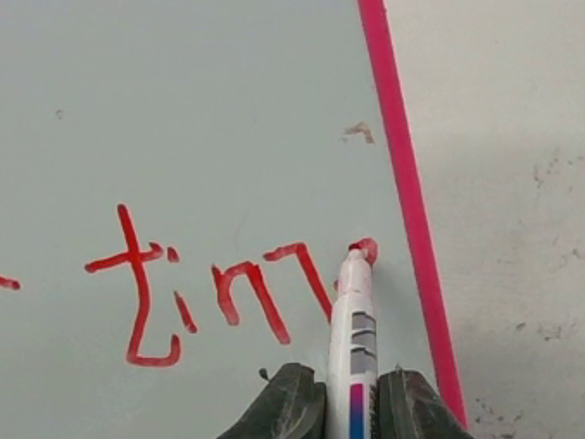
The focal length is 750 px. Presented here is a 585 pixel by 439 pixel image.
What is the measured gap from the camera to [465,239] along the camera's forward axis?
37.0cm

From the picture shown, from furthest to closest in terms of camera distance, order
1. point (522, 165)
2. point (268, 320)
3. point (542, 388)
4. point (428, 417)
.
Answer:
point (522, 165)
point (542, 388)
point (268, 320)
point (428, 417)

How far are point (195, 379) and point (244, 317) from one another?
25mm

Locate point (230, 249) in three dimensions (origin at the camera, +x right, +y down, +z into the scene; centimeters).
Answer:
(-1.6, 0.8, 20.0)

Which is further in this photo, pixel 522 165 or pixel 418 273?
pixel 522 165

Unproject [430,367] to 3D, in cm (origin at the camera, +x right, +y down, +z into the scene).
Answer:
(3.8, 4.0, 20.0)

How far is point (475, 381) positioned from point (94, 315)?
0.184 meters

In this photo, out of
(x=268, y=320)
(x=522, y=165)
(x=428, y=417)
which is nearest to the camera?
(x=428, y=417)

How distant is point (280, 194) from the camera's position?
19.3 centimetres

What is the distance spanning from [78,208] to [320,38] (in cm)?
7.7

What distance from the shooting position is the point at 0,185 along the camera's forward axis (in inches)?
8.11

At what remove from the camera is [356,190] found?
0.623ft

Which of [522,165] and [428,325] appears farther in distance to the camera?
[522,165]

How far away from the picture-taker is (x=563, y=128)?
15.32 inches

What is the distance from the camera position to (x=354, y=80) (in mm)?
183

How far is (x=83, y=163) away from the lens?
20.0 cm

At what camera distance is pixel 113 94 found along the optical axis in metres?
0.194

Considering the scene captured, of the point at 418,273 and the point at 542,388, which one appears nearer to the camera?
the point at 418,273

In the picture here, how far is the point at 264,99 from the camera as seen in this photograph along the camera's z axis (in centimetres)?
18.8

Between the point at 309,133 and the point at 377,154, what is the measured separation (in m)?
0.017

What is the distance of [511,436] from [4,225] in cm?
21.7

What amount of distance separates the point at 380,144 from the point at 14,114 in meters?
0.093

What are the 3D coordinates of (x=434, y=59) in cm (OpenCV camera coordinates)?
(8.4, -9.3, 44.1)
